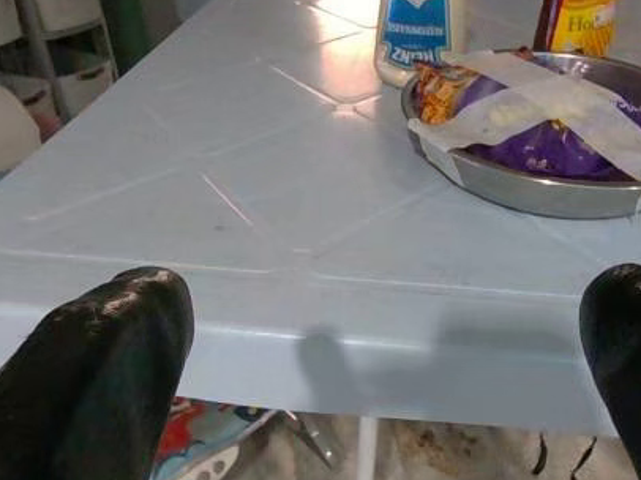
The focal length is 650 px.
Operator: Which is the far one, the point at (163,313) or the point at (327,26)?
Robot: It would be the point at (327,26).
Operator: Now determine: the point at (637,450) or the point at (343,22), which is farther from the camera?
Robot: The point at (343,22) is deeper.
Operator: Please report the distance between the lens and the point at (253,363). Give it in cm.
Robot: Its depth is about 25 cm.
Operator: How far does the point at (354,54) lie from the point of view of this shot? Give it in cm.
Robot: Its depth is about 51 cm.
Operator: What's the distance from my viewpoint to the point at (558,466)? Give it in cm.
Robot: It's about 102 cm away.
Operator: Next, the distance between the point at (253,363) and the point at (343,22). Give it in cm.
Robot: 43 cm or so.
